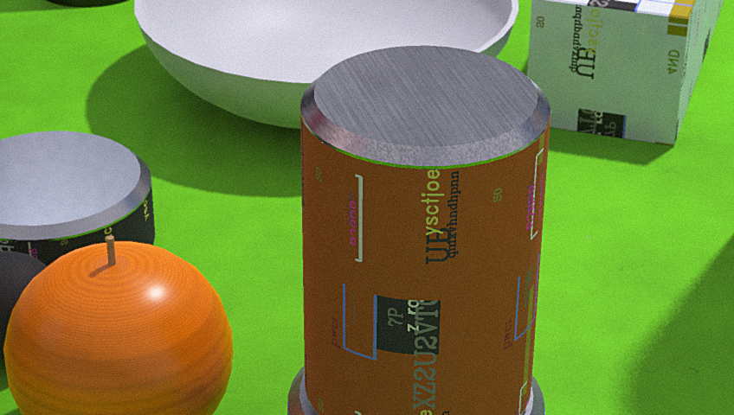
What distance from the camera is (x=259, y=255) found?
2.233 feet

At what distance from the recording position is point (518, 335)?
0.504 meters

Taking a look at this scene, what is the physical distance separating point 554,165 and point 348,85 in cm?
27.2

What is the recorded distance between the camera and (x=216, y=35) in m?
0.833

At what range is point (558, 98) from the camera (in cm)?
76.9

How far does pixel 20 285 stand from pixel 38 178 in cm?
7.9

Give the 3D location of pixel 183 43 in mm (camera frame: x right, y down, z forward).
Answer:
(-90, -81, 812)

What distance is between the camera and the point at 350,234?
478 millimetres

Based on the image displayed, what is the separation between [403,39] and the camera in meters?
0.843

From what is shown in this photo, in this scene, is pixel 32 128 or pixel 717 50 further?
pixel 717 50

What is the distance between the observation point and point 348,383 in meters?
0.505

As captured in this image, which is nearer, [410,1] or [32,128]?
[32,128]

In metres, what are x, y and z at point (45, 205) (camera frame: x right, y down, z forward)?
(-0.126, -0.001, 0.646)

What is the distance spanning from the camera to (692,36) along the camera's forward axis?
763mm

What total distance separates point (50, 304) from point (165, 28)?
0.298m

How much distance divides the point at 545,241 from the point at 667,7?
0.129 m

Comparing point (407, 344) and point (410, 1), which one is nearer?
point (407, 344)

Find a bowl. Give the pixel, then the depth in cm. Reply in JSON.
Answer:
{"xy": [301, 42], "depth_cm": 84.7}
